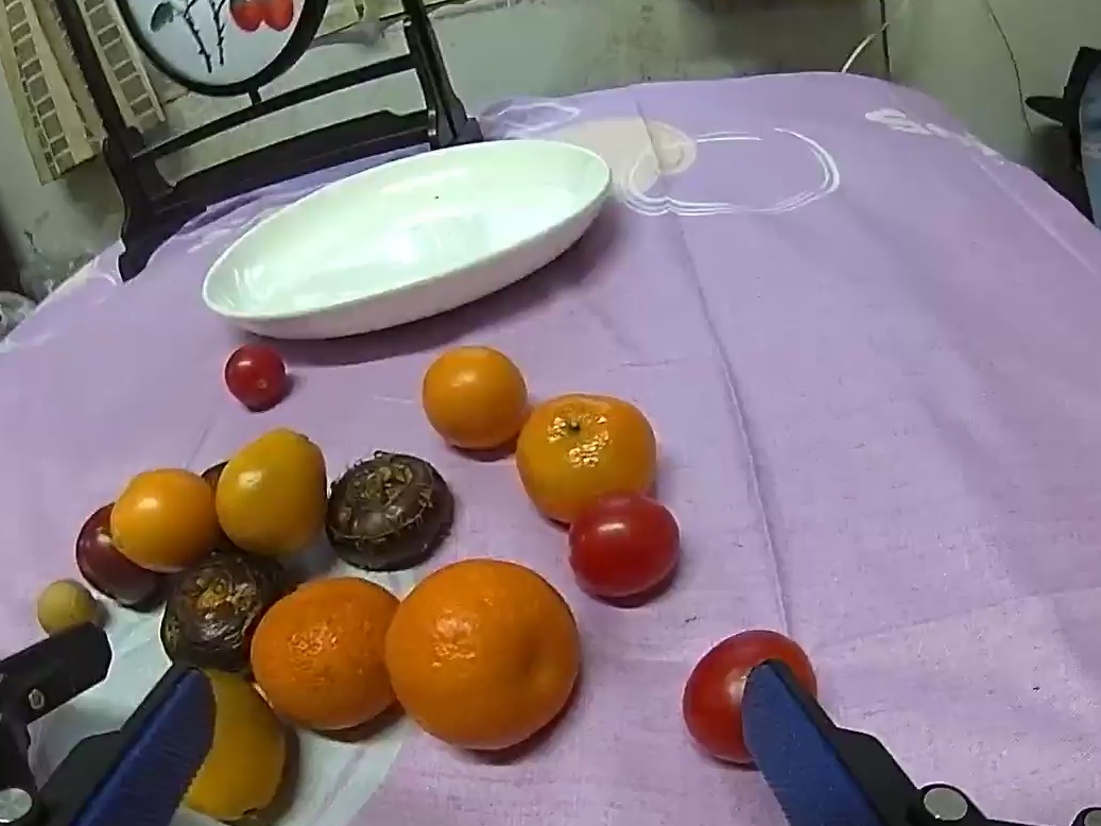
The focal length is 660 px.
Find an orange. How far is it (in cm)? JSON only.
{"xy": [485, 647], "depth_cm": 13.4}
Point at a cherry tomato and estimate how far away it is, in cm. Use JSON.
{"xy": [621, 536], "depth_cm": 16.3}
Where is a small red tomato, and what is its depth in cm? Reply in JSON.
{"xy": [255, 374], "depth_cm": 29.2}
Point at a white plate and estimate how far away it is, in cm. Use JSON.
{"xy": [409, 239], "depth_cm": 41.7}
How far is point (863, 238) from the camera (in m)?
0.25
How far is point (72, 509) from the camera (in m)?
0.31
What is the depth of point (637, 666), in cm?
15.7
